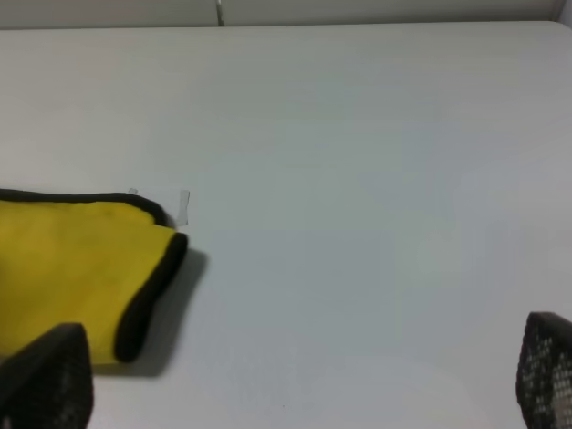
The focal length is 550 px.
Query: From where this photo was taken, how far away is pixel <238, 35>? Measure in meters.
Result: 0.706 meters
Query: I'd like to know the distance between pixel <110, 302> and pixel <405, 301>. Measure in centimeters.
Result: 22.3 centimeters
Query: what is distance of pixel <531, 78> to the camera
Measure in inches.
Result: 25.0 inches
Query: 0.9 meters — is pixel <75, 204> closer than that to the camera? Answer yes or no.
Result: Yes
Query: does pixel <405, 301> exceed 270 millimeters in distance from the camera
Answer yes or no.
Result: Yes
